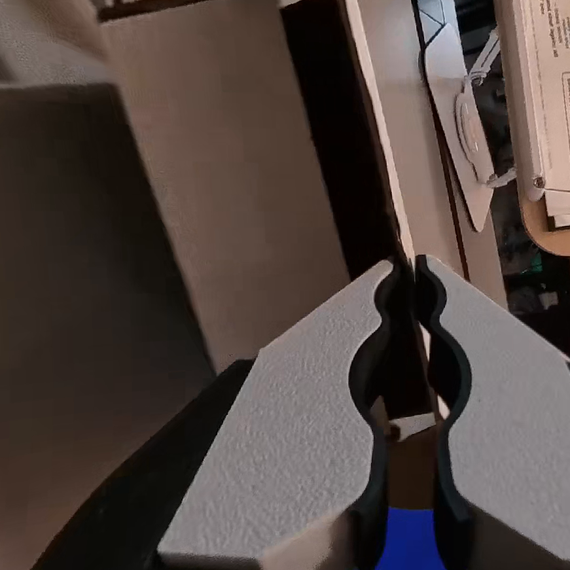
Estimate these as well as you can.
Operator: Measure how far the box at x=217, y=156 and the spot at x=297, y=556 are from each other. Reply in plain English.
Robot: About 12.0 centimetres apart.
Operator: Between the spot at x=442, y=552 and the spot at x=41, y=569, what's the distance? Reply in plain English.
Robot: Estimated: 5.2 centimetres.
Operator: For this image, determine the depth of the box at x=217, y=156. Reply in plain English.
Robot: 16.1 centimetres.
